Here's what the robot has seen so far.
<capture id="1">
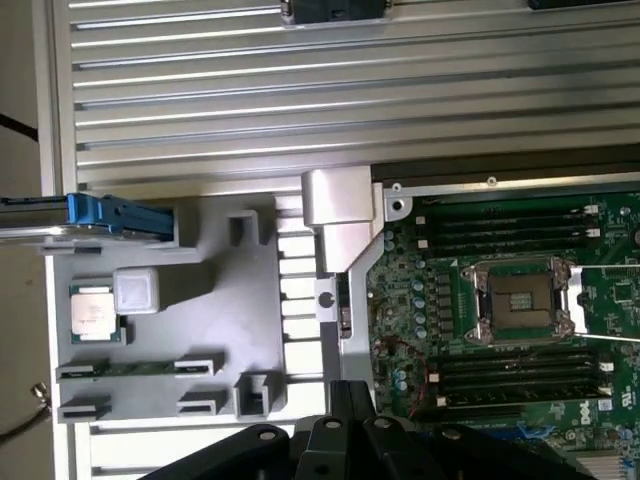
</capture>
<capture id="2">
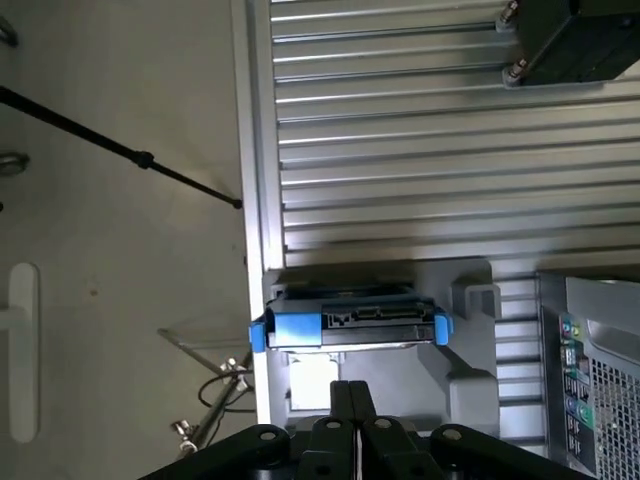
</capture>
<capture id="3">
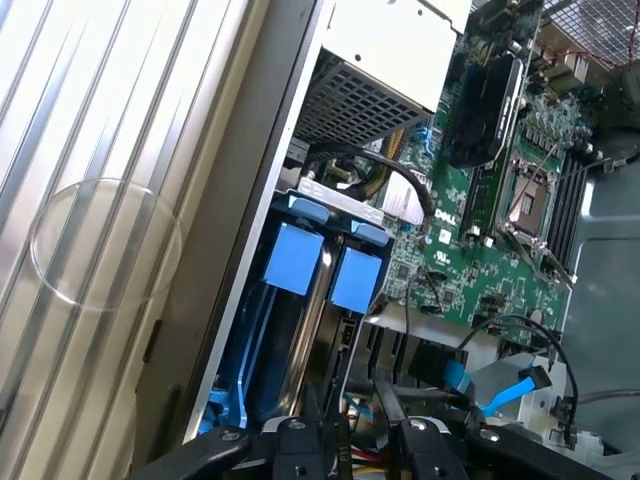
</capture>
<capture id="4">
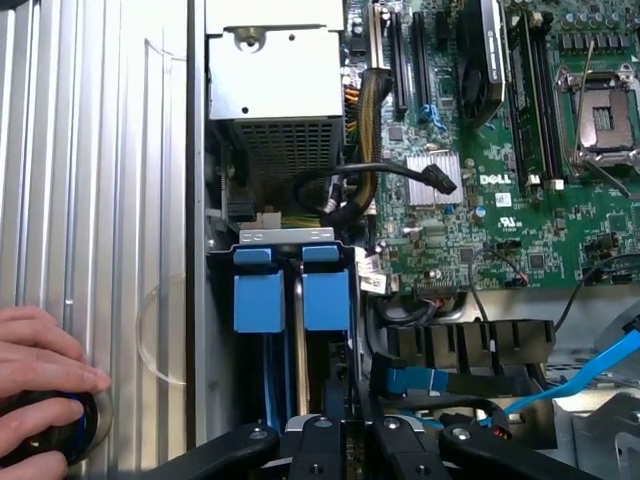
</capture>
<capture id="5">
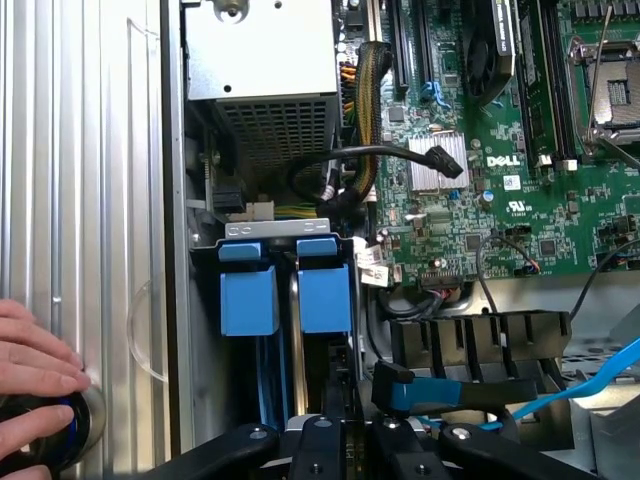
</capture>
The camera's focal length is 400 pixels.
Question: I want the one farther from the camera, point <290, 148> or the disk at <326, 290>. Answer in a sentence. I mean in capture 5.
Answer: That would be point <290, 148>.

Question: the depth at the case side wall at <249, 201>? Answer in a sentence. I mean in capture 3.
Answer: I'd say 14.8 cm.

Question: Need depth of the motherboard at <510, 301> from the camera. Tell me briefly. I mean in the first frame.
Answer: 35.1 cm, roughly.

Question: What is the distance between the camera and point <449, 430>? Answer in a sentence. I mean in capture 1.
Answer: It's 10.4 cm away.

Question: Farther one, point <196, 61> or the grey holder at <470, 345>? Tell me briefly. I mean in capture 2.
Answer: point <196, 61>

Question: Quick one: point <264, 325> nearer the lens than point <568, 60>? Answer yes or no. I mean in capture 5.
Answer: Yes.

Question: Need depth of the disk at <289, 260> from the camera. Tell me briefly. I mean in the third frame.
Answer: Maybe 16.6 cm.

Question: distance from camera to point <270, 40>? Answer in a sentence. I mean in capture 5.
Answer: It's about 16.8 cm away.

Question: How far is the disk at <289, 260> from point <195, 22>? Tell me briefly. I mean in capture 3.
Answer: Straight line: 24.5 cm.

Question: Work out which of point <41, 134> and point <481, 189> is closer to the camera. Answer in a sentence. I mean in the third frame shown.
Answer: The closer one is point <41, 134>.

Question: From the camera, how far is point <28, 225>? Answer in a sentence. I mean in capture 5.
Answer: The depth is 33.1 cm.

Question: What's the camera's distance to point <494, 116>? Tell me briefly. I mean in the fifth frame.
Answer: 32.0 cm.

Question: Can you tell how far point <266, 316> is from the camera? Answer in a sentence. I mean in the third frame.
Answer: It's 18.7 cm away.

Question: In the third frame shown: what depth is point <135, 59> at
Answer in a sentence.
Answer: I'd say 28.9 cm.

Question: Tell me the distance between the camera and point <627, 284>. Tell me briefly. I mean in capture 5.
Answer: Approximately 32.2 cm.

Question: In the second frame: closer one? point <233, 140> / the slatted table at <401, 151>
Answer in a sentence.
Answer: Pretty sure it's the slatted table at <401, 151>.

